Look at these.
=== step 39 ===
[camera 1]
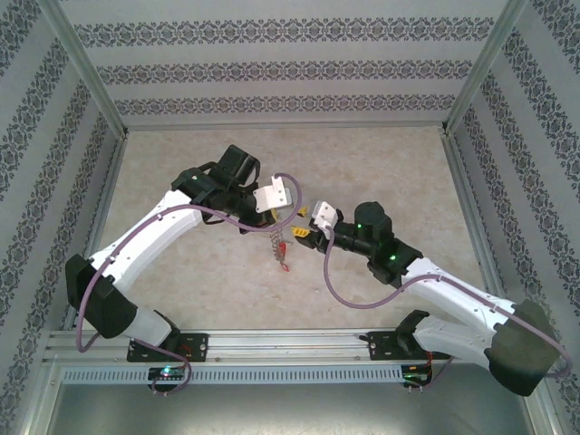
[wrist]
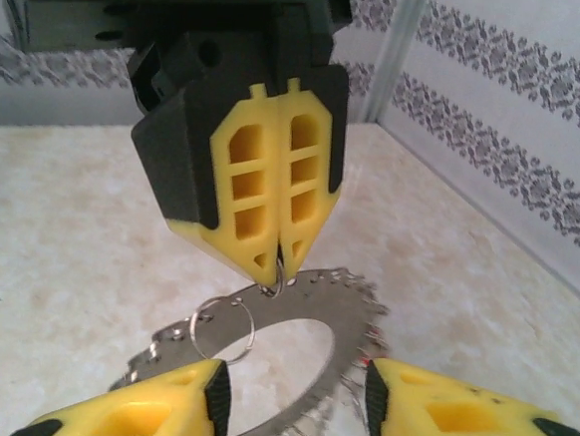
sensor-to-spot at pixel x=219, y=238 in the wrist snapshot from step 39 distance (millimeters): 109
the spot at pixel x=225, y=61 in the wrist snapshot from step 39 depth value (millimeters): 96
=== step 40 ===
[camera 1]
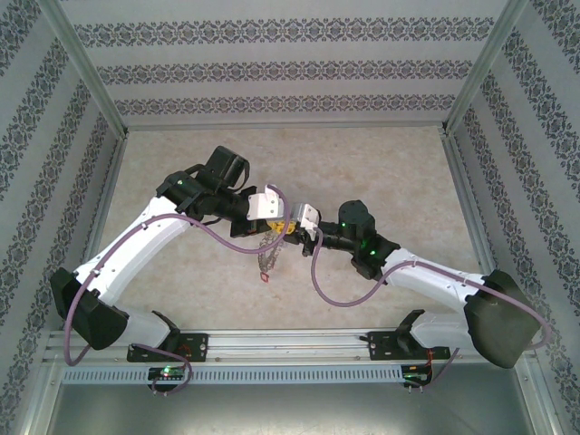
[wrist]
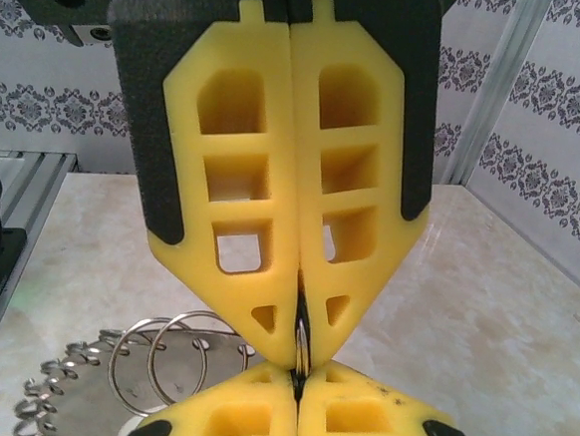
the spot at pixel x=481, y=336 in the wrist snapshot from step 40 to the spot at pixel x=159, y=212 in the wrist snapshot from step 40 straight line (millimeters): 458
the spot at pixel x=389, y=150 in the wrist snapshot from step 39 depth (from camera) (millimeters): 744
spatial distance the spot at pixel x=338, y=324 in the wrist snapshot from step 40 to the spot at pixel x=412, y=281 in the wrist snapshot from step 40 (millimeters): 453
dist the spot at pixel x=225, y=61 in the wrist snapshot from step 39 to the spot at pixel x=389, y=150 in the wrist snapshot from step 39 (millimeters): 685
